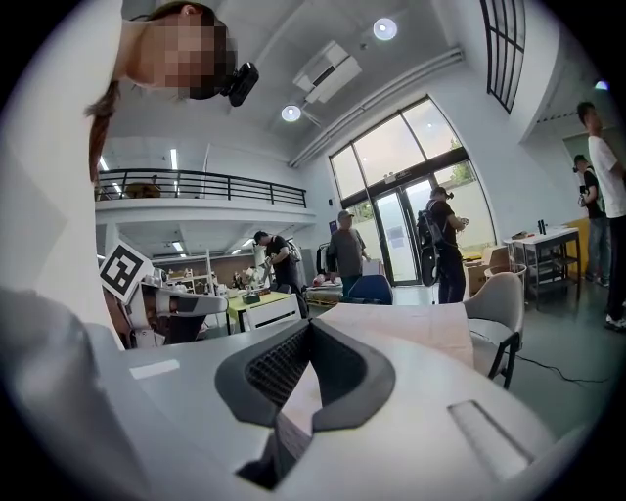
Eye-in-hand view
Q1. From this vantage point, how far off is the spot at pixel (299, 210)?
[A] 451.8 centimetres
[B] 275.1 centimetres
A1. A

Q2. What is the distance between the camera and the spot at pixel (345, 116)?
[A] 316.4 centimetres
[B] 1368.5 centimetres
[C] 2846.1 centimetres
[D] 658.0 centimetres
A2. A

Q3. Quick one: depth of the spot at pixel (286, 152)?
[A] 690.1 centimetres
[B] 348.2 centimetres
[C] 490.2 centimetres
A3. C

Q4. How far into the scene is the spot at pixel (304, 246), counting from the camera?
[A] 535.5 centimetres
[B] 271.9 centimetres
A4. A

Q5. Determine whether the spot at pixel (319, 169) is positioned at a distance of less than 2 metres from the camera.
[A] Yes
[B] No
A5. B

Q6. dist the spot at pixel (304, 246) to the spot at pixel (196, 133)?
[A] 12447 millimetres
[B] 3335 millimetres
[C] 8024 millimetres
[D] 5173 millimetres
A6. D

